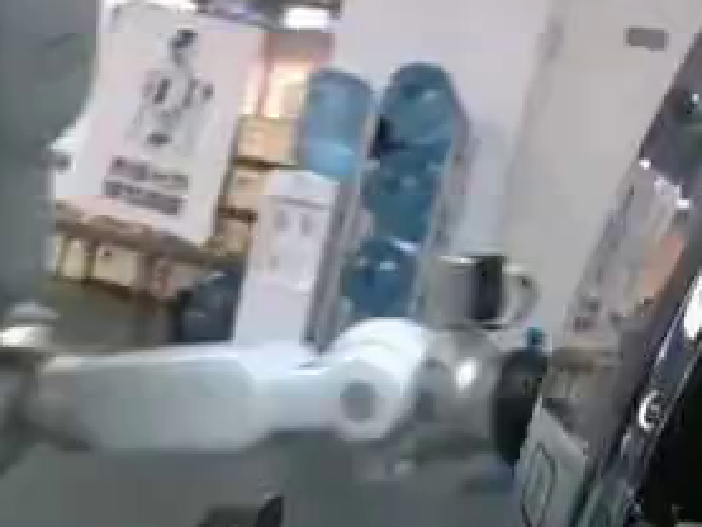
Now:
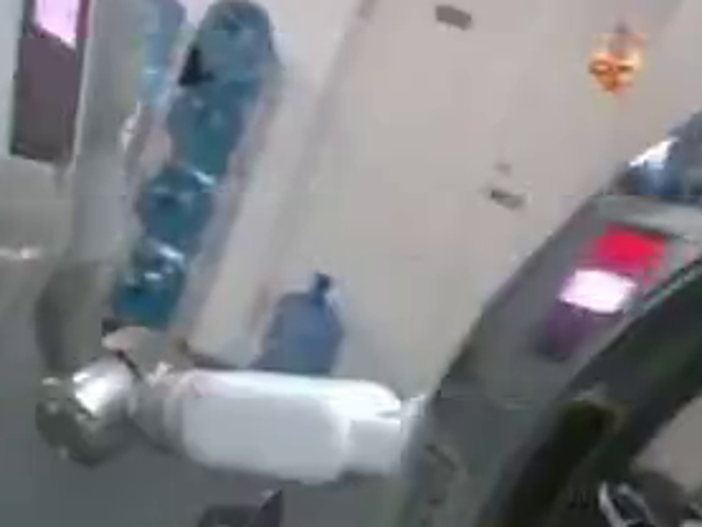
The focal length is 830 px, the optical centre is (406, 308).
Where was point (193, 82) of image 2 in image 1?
[383, 154]
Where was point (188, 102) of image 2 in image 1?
[380, 174]
